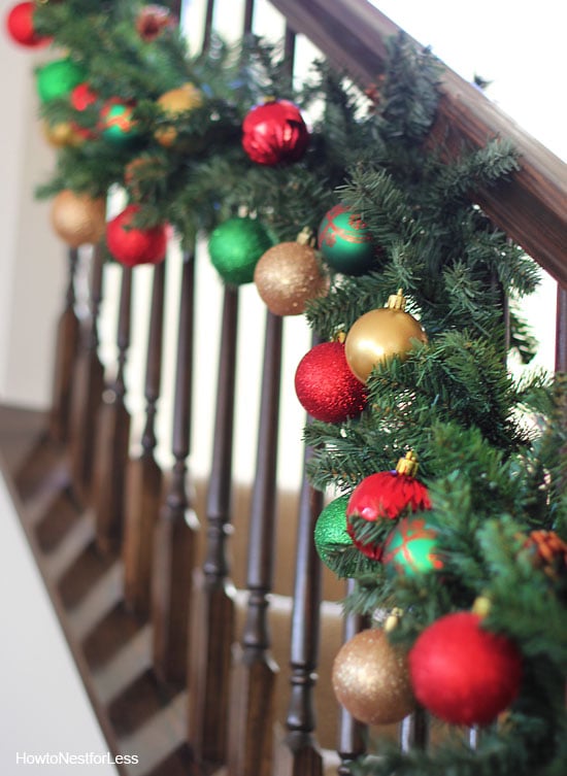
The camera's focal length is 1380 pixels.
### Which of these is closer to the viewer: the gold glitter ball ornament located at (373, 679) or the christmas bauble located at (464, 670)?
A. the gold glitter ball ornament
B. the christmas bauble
B

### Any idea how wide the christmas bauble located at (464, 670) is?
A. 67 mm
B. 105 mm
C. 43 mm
A

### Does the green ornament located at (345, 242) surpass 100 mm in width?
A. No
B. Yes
A

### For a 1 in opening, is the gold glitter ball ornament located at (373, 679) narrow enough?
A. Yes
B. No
B

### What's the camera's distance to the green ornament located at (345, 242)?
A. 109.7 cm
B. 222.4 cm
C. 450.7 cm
A

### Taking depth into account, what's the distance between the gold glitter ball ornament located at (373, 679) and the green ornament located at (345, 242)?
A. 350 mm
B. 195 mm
A

